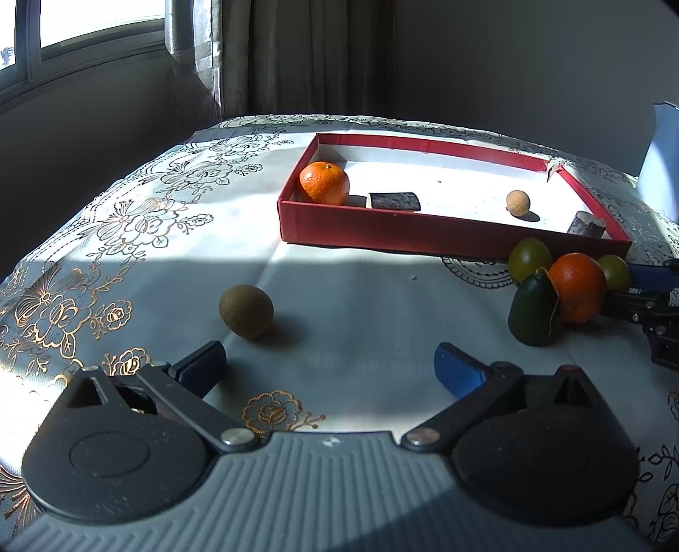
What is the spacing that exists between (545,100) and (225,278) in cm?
132.8

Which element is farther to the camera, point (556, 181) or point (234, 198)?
point (556, 181)

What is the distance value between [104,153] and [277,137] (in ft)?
1.532

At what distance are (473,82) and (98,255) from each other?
131.9cm

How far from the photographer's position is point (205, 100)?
61.1 cm

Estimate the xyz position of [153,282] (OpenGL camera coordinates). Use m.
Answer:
(-0.124, -0.009, -0.196)

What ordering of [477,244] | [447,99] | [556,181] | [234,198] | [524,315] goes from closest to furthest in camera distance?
[524,315] → [477,244] → [234,198] → [556,181] → [447,99]

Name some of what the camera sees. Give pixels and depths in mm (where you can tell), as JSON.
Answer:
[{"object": "red tray", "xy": [425, 238], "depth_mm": 212}, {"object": "small tan ball", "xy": [518, 201], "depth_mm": 259}, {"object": "floral lace cloth", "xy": [127, 225]}, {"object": "grey stub", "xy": [587, 224], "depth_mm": 210}, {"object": "brown kiwi", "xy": [246, 311], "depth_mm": 151}, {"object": "white-blue kettle", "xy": [662, 157]}]

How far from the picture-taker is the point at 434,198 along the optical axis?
29.0 cm

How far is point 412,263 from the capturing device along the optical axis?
215mm

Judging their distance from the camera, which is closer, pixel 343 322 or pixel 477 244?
pixel 343 322

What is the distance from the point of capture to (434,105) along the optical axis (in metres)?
1.133

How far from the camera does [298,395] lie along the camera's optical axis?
136 mm

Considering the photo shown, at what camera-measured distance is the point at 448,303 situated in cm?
18.3

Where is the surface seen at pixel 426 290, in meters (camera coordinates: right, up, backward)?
(0.060, -0.014, -0.193)

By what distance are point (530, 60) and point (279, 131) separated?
1.090 meters

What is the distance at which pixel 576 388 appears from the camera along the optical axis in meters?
0.069

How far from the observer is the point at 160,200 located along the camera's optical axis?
11.61 inches
